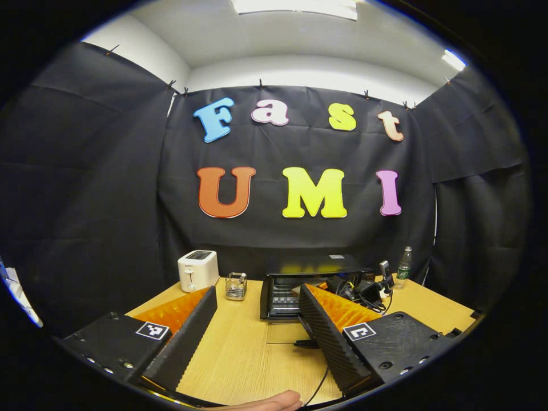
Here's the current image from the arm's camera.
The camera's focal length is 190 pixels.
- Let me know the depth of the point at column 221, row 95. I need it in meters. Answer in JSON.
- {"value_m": 0.956}
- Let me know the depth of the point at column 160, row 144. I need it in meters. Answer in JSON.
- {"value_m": 0.835}
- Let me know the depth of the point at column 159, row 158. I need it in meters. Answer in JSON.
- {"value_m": 0.871}
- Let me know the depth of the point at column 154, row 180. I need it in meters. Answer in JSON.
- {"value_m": 0.815}
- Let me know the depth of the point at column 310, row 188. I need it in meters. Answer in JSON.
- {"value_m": 0.918}
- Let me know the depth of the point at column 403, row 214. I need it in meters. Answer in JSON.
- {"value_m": 0.878}
